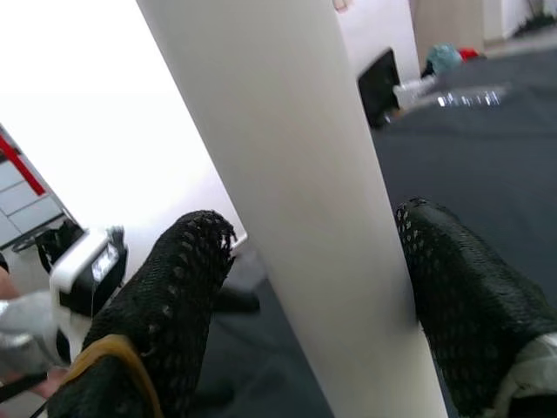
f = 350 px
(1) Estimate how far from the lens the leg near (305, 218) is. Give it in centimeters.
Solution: It's 6.7 centimeters away.
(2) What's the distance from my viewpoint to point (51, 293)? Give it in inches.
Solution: Its depth is about 8.0 inches.
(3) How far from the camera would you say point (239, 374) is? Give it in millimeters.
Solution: That's 282 millimeters.
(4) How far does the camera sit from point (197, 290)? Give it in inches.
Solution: Roughly 2.9 inches from the viewpoint.
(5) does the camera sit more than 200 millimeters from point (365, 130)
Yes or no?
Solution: no
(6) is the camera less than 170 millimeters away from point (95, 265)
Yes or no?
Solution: no
